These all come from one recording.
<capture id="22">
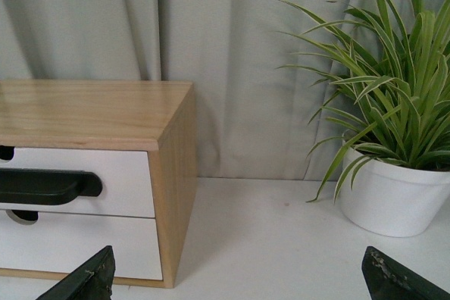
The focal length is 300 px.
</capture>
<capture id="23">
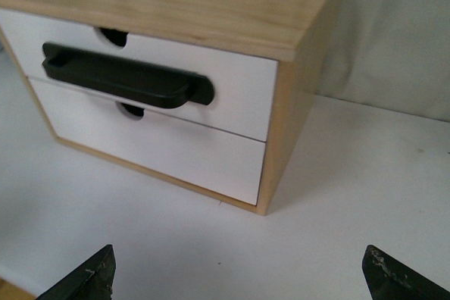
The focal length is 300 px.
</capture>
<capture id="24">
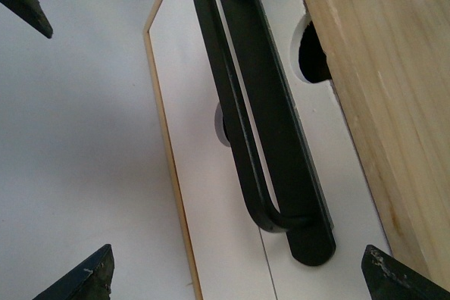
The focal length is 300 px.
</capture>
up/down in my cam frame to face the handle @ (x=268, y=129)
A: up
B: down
A
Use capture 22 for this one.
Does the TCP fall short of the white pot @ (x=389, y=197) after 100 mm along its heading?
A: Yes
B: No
A
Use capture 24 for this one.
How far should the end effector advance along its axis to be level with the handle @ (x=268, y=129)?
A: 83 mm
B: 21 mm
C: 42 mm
A
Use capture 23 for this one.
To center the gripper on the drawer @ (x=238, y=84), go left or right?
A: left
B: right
B
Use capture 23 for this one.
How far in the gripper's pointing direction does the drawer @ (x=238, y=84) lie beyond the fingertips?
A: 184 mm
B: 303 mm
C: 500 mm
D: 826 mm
A
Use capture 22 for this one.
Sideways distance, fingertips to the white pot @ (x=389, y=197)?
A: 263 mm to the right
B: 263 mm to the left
A
